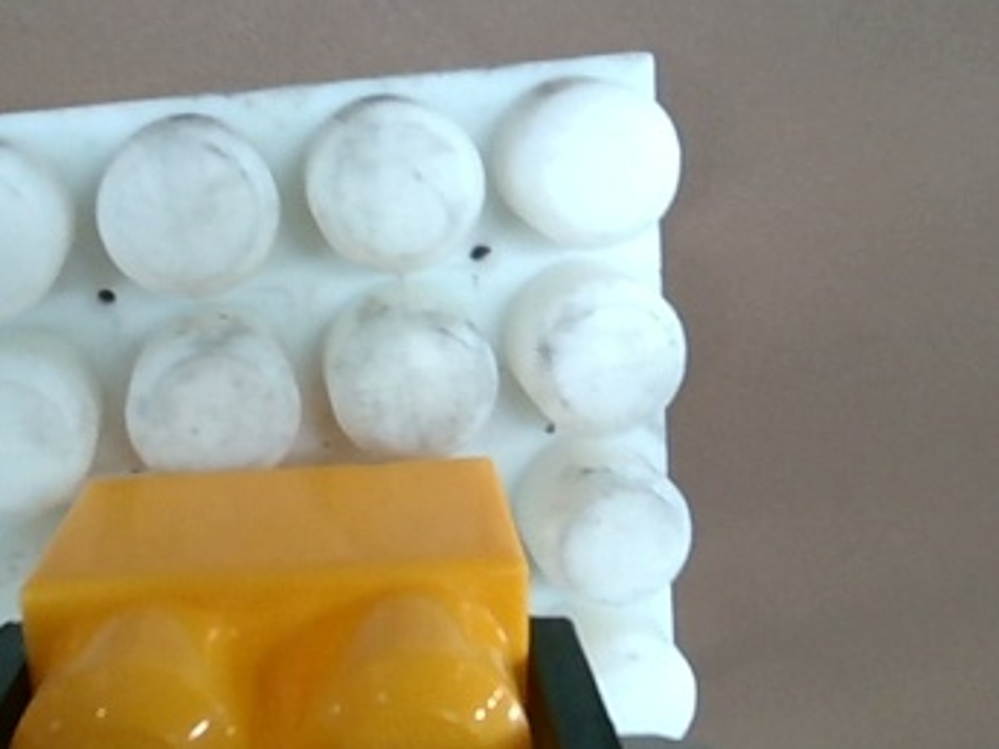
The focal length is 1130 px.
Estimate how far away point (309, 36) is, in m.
0.188
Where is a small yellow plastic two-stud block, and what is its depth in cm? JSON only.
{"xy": [303, 634], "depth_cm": 13.6}
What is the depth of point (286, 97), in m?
0.184
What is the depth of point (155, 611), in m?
0.135
